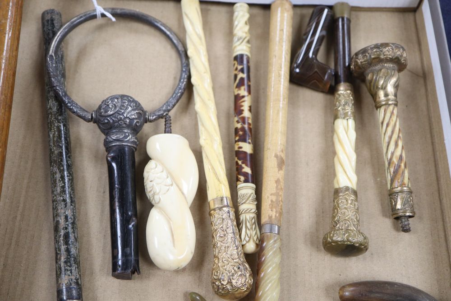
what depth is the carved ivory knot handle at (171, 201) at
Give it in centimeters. Looks like 55.1 centimeters.
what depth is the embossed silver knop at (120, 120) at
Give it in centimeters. Looks like 56.6 centimeters.
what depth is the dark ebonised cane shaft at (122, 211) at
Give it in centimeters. Looks like 55.1 centimeters.
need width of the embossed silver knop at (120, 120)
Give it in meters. About 0.041 meters across.
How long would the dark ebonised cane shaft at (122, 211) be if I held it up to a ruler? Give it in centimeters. Best guess, 10.5 centimeters.
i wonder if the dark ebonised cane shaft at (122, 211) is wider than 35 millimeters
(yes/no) no
